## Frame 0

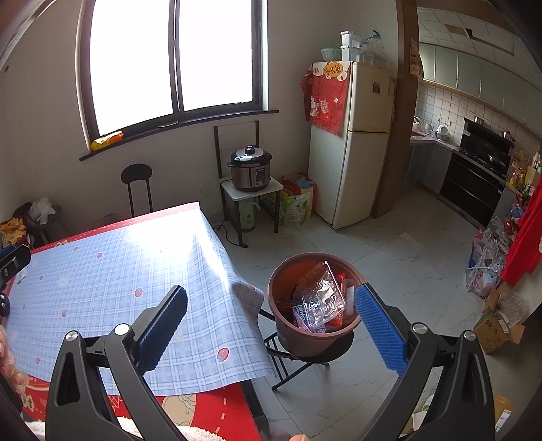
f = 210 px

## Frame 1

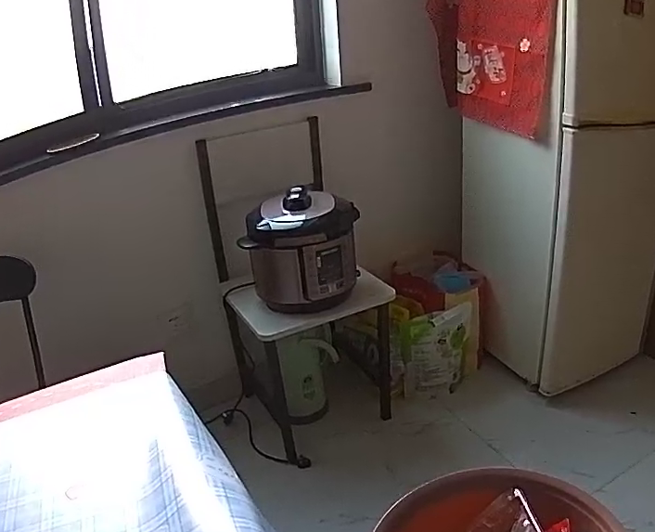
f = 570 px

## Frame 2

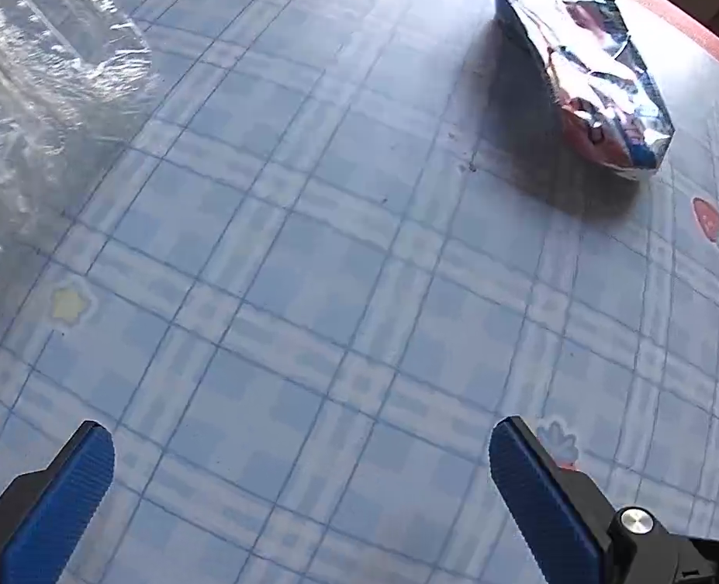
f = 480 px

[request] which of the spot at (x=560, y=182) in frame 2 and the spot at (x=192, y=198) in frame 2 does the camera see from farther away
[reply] The spot at (x=560, y=182) in frame 2 is the farther one.
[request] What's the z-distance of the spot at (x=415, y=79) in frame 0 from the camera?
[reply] It's about 1.118 meters away.
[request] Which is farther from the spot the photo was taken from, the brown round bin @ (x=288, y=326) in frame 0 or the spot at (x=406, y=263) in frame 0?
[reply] the spot at (x=406, y=263) in frame 0
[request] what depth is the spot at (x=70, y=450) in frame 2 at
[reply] The camera is 0.086 meters from the spot at (x=70, y=450) in frame 2.
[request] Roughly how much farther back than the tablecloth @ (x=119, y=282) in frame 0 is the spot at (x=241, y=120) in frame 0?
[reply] 0.994 meters, approximately.
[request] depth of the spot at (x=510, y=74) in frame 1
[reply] I'd estimate 1.441 meters.
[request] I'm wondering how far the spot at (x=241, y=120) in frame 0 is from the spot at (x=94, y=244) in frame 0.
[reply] approx 1.313 meters
